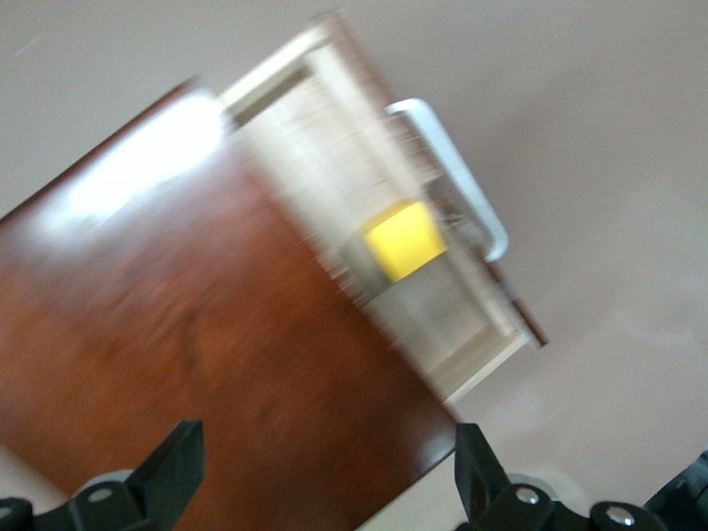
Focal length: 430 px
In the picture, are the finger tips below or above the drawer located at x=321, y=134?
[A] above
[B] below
B
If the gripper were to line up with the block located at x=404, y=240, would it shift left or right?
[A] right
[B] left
A
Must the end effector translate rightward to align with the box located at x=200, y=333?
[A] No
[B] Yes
A
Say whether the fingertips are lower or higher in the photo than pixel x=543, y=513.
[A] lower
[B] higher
B
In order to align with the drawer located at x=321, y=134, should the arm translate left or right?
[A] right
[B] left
B
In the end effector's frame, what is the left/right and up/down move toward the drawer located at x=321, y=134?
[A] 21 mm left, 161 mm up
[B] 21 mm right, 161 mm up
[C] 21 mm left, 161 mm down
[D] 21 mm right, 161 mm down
A
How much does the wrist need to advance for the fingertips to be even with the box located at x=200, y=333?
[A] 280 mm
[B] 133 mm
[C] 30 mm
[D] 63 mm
B
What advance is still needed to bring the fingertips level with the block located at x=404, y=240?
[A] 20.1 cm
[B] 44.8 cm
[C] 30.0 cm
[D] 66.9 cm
A
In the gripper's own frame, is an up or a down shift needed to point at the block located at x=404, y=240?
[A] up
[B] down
A
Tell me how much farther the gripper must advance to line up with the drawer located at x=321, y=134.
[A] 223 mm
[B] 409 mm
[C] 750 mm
A
